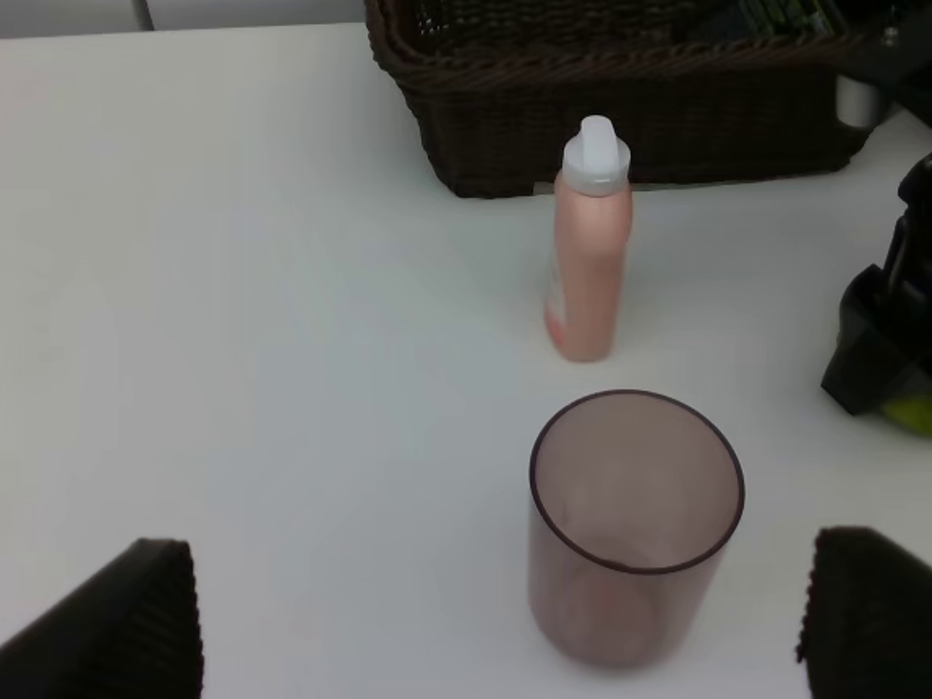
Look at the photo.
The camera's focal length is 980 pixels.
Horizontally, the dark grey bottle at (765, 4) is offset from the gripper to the right.
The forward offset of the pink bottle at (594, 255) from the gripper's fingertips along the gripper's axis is 29.5 centimetres.
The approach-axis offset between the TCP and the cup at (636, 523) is 22.2 centimetres.
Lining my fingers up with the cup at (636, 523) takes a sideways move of 6.2 centimetres right.
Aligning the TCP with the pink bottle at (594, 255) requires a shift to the right.
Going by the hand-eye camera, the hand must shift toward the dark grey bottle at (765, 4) up.
